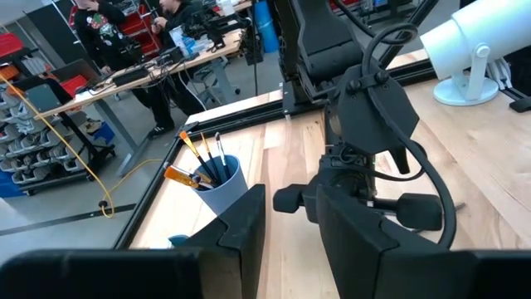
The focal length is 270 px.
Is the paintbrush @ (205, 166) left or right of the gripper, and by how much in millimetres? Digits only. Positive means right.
-107

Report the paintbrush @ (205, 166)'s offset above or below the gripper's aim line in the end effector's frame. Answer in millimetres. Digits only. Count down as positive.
107

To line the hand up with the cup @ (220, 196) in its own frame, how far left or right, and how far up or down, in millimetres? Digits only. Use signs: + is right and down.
(-78, 133)

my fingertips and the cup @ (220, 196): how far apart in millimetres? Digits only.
284

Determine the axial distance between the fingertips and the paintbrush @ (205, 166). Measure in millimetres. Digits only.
285

